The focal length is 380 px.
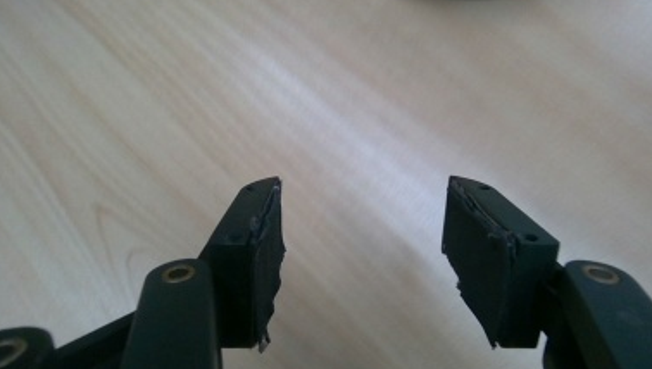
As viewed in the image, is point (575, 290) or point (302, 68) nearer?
point (575, 290)

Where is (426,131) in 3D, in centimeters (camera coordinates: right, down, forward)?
(4.5, -2.4, 16.7)

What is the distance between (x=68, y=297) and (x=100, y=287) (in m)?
0.016

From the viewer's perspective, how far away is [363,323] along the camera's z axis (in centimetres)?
15.0

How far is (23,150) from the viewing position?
194mm

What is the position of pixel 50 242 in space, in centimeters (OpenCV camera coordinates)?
(-13.0, 2.7, 17.9)

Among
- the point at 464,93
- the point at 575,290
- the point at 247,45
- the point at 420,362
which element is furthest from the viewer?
the point at 247,45

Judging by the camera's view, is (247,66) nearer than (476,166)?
No

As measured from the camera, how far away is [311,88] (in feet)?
0.591

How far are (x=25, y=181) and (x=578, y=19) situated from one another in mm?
279

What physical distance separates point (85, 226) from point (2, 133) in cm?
7.6

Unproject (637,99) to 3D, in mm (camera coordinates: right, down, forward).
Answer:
(134, -37, 158)

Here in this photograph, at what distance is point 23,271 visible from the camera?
17.7cm

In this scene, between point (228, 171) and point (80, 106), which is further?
point (80, 106)

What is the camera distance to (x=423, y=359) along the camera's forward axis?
0.472ft

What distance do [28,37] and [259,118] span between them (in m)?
0.150

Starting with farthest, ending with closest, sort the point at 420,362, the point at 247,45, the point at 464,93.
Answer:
1. the point at 247,45
2. the point at 464,93
3. the point at 420,362

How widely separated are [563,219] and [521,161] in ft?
0.094

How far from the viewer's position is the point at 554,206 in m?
0.151

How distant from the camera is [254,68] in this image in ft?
0.616

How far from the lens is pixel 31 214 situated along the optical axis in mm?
184

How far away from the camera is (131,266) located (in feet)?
0.557

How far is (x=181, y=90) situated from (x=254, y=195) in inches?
4.87
